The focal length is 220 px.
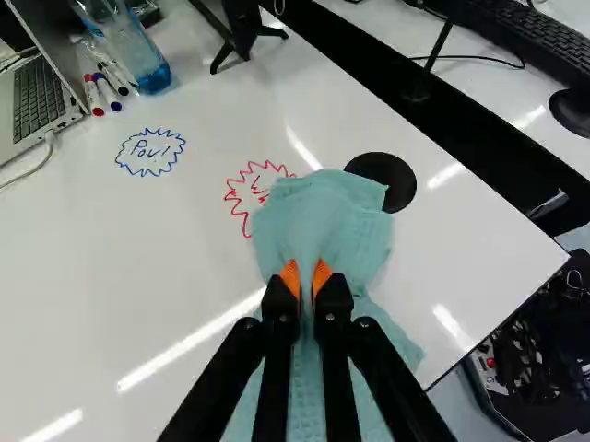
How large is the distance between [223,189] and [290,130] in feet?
0.419

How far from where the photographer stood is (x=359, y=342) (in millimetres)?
119

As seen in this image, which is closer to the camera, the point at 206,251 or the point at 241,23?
the point at 206,251

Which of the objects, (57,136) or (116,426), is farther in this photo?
(57,136)

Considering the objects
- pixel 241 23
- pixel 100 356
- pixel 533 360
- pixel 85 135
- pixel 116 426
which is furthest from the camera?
pixel 533 360

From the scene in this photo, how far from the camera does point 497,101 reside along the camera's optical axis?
11.42 inches

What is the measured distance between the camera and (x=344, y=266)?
0.202 meters

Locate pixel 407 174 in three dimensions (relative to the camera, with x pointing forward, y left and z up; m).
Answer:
(0.269, -0.128, 0.068)

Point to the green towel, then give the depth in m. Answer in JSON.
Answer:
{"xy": [322, 216], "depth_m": 0.215}

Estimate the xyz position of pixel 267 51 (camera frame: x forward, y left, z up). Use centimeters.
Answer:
(39.0, 6.3, 32.0)

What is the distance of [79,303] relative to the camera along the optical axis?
0.249 metres

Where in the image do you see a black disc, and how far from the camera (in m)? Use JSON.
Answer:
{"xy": [392, 176], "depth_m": 0.270}

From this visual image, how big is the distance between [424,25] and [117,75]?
1.818 ft

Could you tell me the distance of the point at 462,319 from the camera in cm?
20.6

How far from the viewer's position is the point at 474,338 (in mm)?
200

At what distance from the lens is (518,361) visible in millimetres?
663

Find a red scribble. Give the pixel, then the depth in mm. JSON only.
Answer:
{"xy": [241, 213], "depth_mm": 273}

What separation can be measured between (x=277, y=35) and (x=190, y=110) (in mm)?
205

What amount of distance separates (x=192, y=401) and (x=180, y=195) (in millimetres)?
264

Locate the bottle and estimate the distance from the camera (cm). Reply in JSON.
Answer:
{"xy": [139, 55], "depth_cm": 32.6}

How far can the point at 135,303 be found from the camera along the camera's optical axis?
0.243 meters

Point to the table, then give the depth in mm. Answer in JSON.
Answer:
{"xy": [101, 314], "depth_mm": 242}
